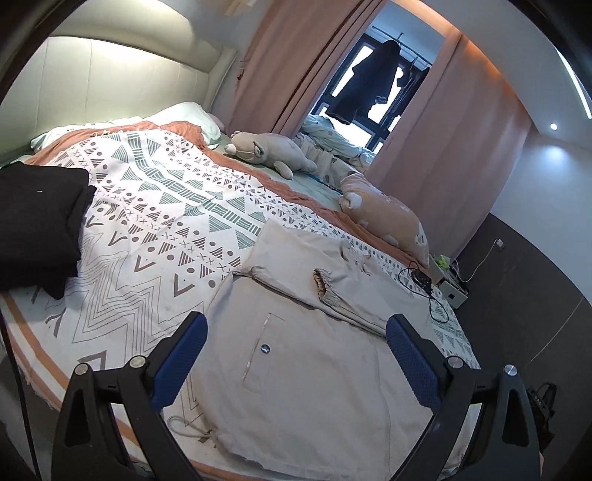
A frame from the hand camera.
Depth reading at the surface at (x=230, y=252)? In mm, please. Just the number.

475

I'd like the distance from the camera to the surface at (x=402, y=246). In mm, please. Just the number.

1150

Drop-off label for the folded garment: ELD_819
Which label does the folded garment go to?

ELD_819

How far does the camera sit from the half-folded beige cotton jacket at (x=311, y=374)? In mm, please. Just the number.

303

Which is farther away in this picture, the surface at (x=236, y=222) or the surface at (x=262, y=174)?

surface at (x=262, y=174)

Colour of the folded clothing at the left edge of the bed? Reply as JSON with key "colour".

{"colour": "black"}

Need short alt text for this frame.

Gripper over a garment on a bed

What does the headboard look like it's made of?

It looks like padded leather or faux leather.

